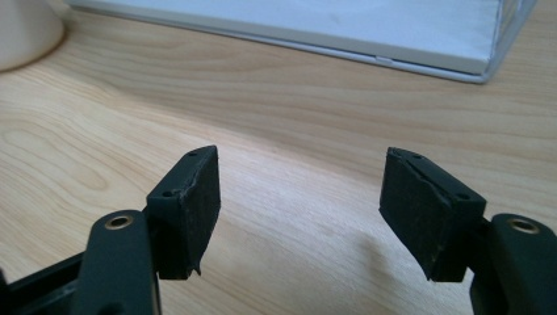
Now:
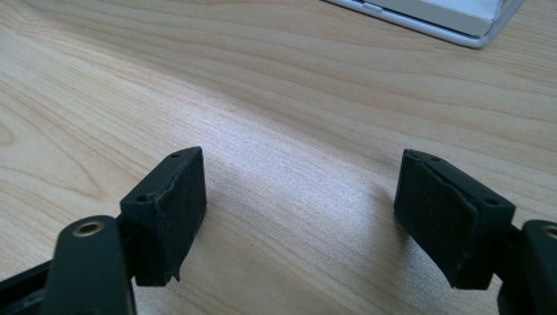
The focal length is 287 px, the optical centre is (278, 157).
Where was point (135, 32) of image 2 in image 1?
[193, 97]
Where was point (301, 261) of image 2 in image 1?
[343, 271]
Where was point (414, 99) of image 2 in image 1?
[429, 130]
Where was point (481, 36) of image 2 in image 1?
[482, 73]
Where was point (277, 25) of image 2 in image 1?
[305, 81]
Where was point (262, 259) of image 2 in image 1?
[309, 270]
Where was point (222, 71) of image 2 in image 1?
[264, 121]
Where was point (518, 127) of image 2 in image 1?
[529, 147]
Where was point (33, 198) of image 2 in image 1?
hidden
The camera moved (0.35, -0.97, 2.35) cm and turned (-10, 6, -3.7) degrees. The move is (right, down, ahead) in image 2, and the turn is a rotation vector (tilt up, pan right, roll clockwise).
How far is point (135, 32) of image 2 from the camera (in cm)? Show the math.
In image 1: (193, 97)
Lens distortion: small
Without the rotation = (193, 97) rotated by (10, -6, 3.7) degrees = (159, 32)
Shift in x = 159 - 135 = 24 px
Pixels from centre = 159 - 278 = -119 px
Depth = (focal length * move right - pixels from centre * move ahead) / shift = (287 * 0.35 - (-119) * 2.35) / 24 = (100.45 - (-279.65)) / 24 = 380.1 / 24 = 15.8 cm
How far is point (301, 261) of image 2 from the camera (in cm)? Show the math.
In image 1: (343, 271)
Lens distortion: small
Without the rotation = (343, 271) rotated by (10, -6, 3.7) degrees = (304, 218)
Shift in y = 218 - 261 = -43 px
Pixels from centre = 218 - 157 = 61 px
Depth = (focal length * move down - pixels from centre * move ahead) / shift = (287 * (-0.97) - 61 * 2.35) / (-43) = (-278.39 - 143.35) / (-43) = -421.74 / (-43) = 9.8 cm
